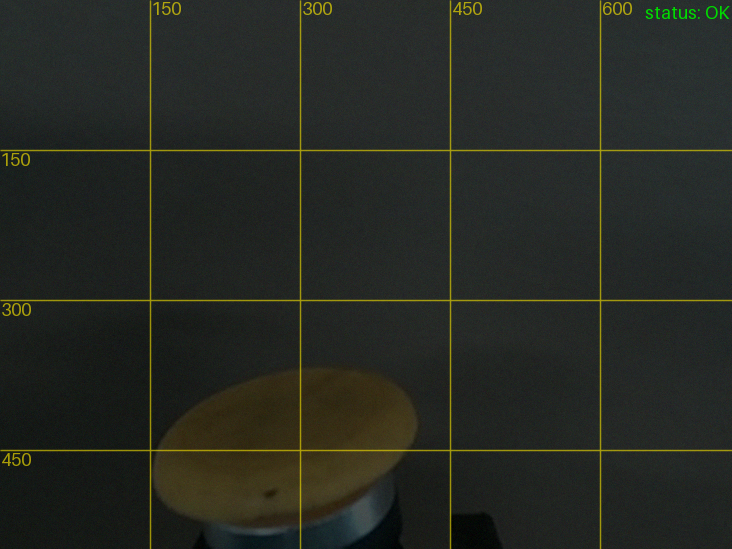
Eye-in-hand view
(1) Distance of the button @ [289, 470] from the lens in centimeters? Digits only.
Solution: 12.7
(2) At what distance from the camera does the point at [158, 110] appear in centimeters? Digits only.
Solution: 19.2
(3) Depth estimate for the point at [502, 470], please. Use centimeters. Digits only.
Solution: 20.3
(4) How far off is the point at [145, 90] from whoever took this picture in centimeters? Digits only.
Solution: 19.1
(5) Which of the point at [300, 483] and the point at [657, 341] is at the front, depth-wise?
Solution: point at [300, 483]
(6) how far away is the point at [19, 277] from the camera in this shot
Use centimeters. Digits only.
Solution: 20.0
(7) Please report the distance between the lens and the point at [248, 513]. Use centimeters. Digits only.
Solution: 12.4
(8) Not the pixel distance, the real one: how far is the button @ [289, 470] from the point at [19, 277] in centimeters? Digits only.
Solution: 10.3
